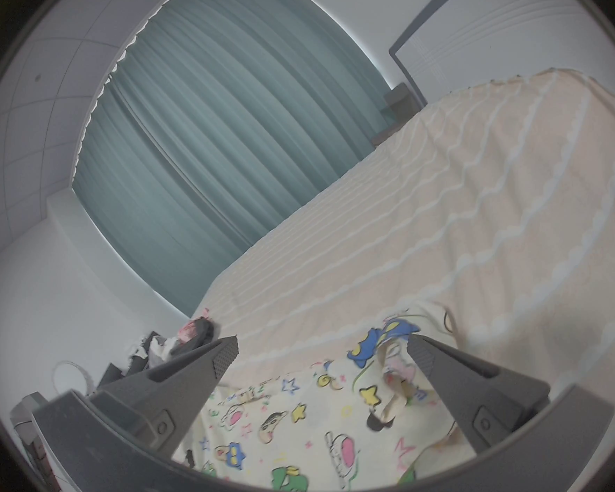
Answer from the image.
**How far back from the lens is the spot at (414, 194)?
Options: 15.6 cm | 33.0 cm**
33.0 cm

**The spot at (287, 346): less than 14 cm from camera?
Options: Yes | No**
No

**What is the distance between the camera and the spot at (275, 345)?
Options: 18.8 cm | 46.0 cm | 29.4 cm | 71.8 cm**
29.4 cm

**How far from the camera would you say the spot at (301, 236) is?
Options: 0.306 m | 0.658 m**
0.658 m

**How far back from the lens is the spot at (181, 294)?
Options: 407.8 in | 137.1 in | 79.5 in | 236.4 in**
79.5 in

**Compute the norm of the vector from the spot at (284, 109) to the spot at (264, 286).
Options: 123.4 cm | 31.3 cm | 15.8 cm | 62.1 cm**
123.4 cm

